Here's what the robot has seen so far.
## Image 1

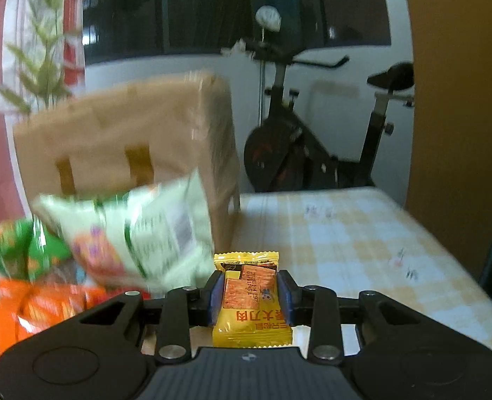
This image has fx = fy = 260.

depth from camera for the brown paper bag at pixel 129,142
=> Close to 23.7 centimeters.
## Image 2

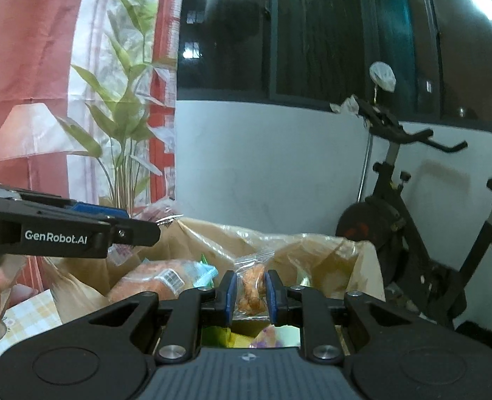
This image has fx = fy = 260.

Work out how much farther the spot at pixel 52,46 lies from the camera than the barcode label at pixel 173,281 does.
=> 16.0 centimeters behind.
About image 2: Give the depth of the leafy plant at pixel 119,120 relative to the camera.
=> Approximately 63.4 centimeters.
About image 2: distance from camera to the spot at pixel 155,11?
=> 63.0 centimeters from the camera.
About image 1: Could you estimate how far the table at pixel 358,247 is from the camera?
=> 32.3 centimeters.
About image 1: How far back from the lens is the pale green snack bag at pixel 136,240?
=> Roughly 18.0 centimeters.
